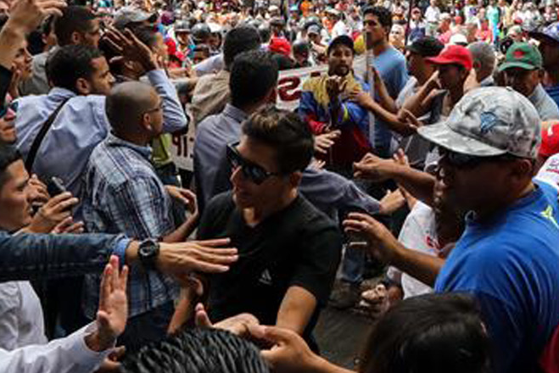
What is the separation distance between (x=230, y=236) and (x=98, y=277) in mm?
777

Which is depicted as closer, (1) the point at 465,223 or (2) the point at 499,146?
(2) the point at 499,146

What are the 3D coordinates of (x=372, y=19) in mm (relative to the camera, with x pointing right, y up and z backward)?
(791, 1411, -6873)

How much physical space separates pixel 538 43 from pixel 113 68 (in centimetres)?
308

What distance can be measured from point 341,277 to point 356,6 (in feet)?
77.1

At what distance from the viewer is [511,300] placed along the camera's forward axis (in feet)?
7.03

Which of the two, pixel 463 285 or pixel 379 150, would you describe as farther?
pixel 379 150

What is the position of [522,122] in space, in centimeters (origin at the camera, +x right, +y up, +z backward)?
(72, 19, -237)

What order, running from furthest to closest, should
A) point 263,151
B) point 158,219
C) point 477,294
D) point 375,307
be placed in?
point 375,307, point 158,219, point 263,151, point 477,294

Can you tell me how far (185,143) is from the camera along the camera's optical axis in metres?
6.06

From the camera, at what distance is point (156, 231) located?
144 inches

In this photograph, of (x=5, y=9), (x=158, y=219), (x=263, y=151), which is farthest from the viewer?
(x=5, y=9)

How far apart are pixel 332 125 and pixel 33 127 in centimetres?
216

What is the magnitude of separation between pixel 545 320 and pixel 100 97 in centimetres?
291

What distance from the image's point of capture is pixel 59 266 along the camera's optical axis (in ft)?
8.61

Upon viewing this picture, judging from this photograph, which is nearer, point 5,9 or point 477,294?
point 477,294

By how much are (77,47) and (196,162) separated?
90 cm

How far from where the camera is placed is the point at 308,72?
23.3ft

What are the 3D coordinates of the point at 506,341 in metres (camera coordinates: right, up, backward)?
(0.60, -0.41, -2.12)

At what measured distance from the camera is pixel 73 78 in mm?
4640

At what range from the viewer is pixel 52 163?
14.2 feet

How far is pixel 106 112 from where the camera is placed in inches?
155

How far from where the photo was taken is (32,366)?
7.60ft
